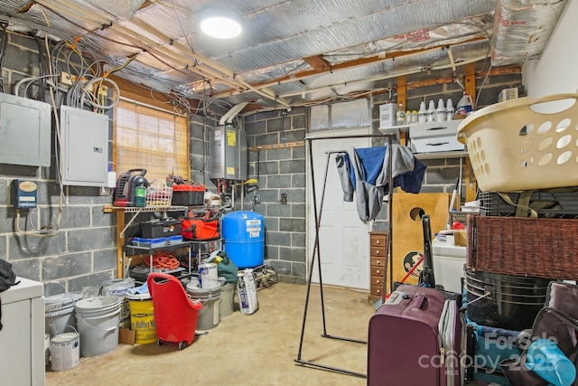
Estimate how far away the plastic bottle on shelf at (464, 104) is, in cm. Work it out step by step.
Edges: (464, 91), (464, 115)
Real size: about 26.3 cm
Size in pixels = 115 - 91 = 24 px
Focal length: about 320 px
Distance = focal length * real size / size in pixels = 320 * 26.3 / 24 = 350.7 cm
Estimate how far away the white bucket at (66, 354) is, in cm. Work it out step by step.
Edges: (64, 332), (64, 370)
Real size: about 28.5 cm
Size in pixels = 370 - 332 = 38 px
Distance = focal length * real size / size in pixels = 320 * 28.5 / 38 = 240.0 cm
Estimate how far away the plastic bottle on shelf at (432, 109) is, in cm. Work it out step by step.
Edges: (431, 100), (431, 122)
Real size: about 24.9 cm
Size in pixels = 122 - 100 = 22 px
Distance = focal length * real size / size in pixels = 320 * 24.9 / 22 = 362.2 cm
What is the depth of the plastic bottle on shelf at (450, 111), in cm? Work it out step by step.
Edges: (449, 98), (450, 121)
Real size: about 24.8 cm
Size in pixels = sqrt((450 - 449)^2 + (121 - 98)^2) = 23 px
Distance = focal length * real size / size in pixels = 320 * 24.8 / 23 = 345.0 cm
